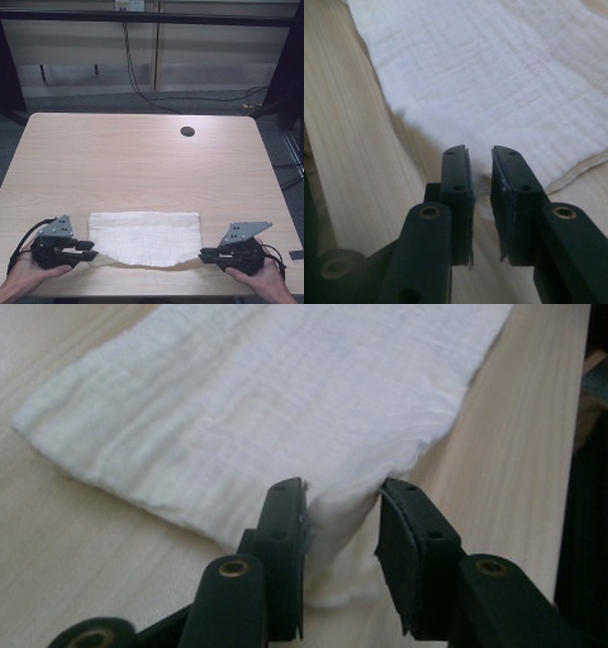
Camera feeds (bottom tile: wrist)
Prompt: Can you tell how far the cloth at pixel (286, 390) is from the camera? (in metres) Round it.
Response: 0.17 metres

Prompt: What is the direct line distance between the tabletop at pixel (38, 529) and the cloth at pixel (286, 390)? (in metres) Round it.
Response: 0.11 metres

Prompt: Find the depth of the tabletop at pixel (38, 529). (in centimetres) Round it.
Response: 12 centimetres

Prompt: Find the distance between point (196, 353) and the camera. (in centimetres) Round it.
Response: 17 centimetres

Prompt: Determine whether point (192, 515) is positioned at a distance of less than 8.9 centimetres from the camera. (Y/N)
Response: N

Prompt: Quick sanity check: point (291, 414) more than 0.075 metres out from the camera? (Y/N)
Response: Y

